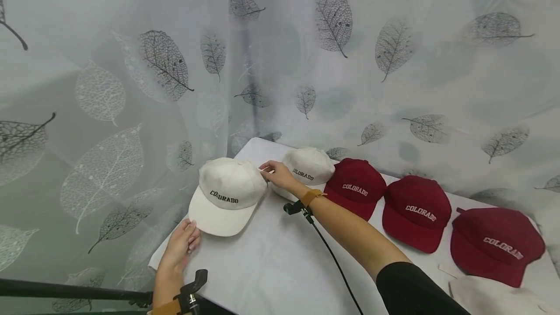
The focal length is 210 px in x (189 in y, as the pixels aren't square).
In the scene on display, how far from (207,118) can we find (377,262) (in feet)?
1.77

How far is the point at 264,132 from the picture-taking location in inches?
34.50

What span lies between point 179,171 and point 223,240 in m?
0.26

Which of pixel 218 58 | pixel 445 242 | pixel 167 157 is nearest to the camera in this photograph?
pixel 167 157

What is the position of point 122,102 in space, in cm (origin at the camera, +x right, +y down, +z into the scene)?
(-22.4, -8.8, 29.8)

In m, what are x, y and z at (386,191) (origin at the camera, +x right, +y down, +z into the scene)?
(0.357, 0.126, 0.683)

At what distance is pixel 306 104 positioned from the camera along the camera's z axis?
2.319ft

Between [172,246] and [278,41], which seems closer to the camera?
[172,246]

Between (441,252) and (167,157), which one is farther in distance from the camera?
(441,252)

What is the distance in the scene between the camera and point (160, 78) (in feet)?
1.14

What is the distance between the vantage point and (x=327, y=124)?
73.7 centimetres

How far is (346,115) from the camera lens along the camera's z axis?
2.244 ft

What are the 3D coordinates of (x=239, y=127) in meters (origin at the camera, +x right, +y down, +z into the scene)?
(-0.153, -0.131, 0.823)

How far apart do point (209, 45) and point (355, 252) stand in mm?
592

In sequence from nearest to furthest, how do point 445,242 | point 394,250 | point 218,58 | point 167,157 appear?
1. point 394,250
2. point 167,157
3. point 218,58
4. point 445,242

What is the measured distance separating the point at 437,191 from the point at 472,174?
0.15 meters

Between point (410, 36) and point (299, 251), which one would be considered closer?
point (410, 36)

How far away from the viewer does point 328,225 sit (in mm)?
468

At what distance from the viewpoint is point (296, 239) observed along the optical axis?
0.59 metres

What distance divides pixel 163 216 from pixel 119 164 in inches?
10.30

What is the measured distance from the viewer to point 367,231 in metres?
0.41

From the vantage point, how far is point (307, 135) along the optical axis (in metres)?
0.80

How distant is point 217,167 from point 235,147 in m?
0.33
